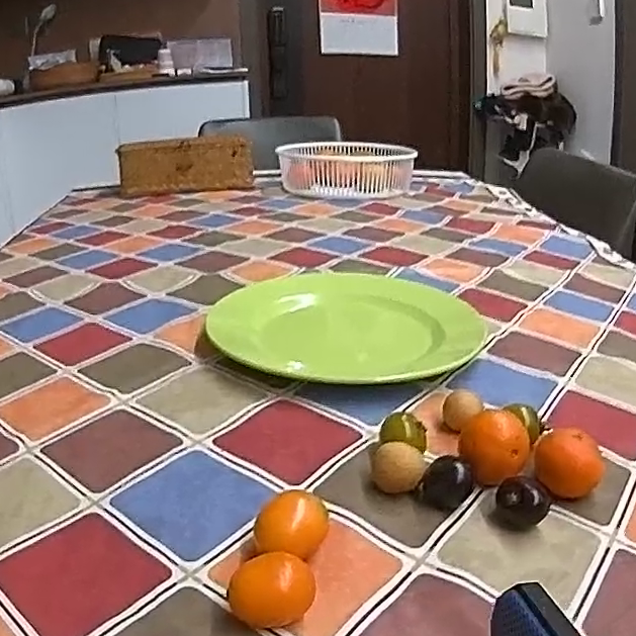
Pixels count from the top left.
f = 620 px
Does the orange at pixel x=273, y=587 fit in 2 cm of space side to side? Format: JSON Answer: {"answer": false}
